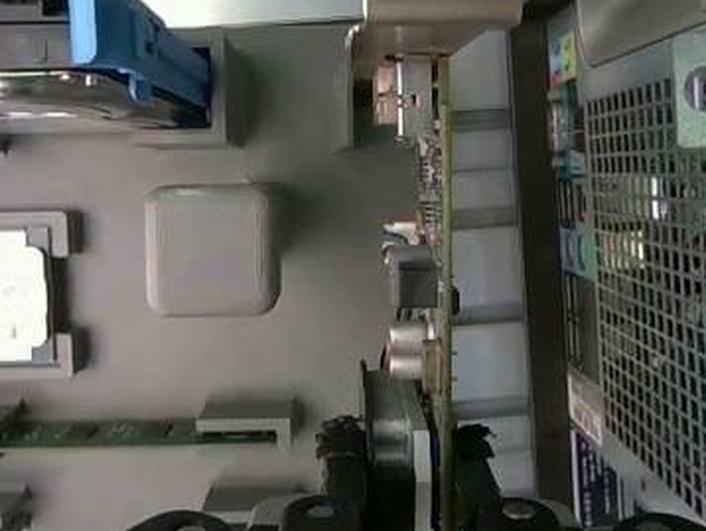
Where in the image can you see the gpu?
(417, 283)

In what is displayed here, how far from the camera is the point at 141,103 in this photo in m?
0.19

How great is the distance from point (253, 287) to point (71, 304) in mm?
168

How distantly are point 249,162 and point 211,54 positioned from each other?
0.181ft

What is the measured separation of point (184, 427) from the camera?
0.31 m

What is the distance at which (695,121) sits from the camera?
0.16m

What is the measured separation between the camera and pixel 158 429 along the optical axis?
0.31m

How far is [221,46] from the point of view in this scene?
0.866 feet

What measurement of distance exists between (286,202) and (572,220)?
0.11 m

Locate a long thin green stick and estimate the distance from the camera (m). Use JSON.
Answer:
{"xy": [107, 433], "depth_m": 0.305}

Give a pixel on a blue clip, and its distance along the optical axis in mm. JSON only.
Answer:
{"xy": [137, 52], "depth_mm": 165}

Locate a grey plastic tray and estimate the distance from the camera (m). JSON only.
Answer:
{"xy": [294, 135], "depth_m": 0.309}

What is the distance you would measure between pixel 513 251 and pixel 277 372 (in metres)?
0.11

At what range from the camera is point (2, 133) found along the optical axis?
287 millimetres

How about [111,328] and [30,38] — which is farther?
[111,328]

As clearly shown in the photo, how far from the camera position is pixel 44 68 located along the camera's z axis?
0.16 metres

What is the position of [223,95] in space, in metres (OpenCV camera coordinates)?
(-0.045, -0.059, 0.267)

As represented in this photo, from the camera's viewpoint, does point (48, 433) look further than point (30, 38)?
Yes

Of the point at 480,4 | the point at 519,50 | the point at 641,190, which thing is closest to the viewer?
the point at 480,4

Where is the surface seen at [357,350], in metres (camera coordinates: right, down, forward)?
(0.002, 0.034, 0.319)

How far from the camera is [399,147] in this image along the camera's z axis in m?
0.31
